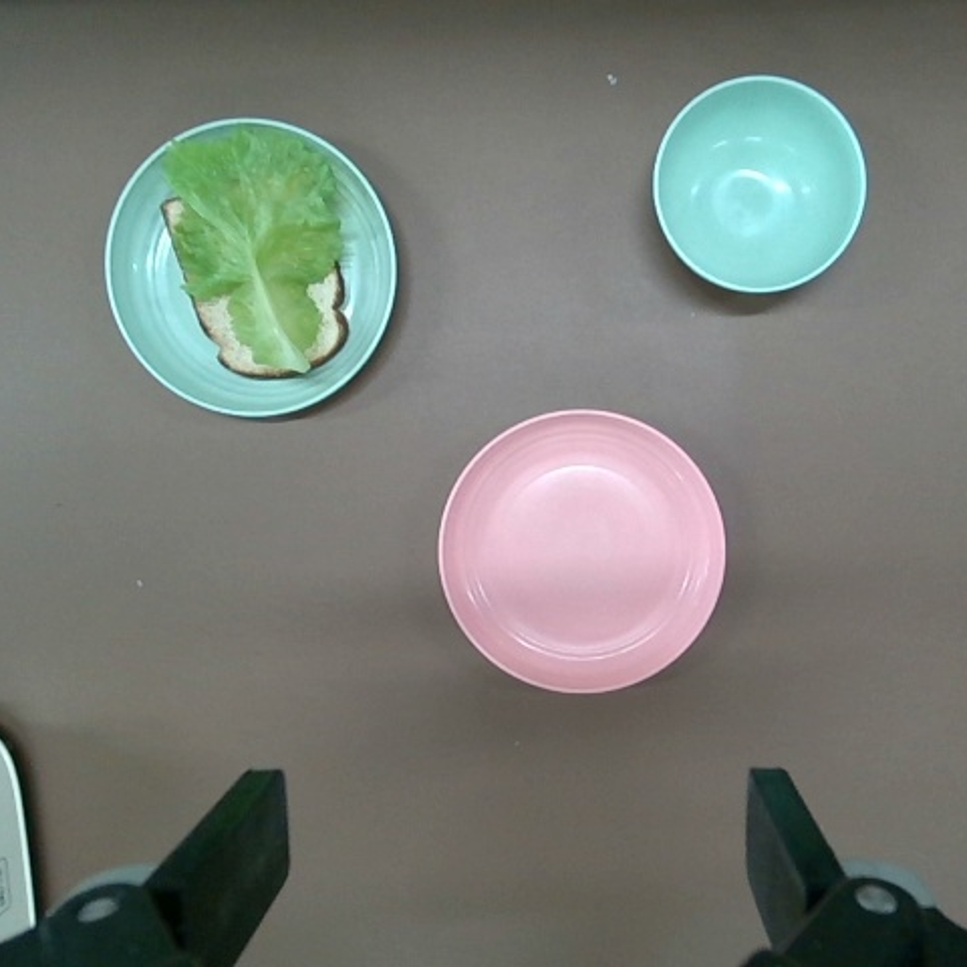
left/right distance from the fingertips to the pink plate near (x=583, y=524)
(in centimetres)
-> Right by 2.0 cm.
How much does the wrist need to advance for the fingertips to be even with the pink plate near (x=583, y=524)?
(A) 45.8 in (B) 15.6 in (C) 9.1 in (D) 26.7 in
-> (B) 15.6 in
